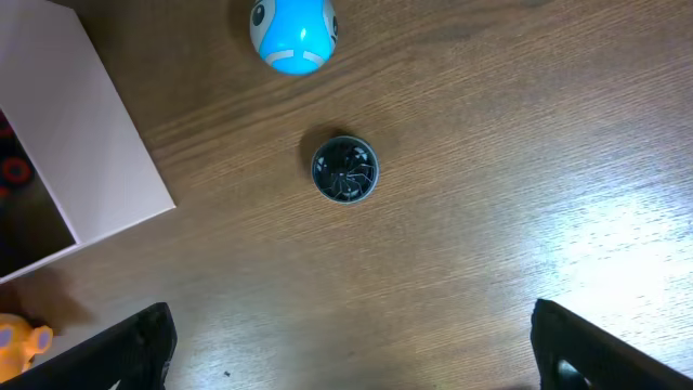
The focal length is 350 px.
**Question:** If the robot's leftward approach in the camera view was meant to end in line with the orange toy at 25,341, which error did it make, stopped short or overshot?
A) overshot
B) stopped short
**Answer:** B)

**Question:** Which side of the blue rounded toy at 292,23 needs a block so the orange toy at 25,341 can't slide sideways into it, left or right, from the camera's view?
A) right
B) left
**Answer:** B)

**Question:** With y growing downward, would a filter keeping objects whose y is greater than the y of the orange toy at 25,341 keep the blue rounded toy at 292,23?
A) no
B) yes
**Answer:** A)

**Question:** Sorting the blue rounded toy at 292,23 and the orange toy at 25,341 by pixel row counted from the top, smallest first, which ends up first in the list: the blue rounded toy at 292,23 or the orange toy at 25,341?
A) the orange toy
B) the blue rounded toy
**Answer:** B)

